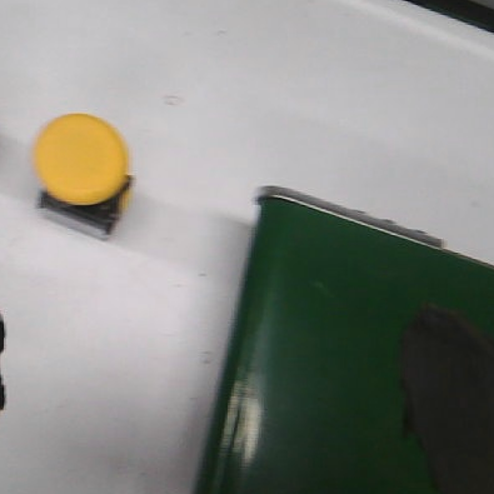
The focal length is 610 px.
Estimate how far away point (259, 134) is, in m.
0.345
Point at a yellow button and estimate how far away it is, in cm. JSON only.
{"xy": [80, 153], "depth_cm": 24.7}
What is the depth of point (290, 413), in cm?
24.0
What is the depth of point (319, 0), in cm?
37.7
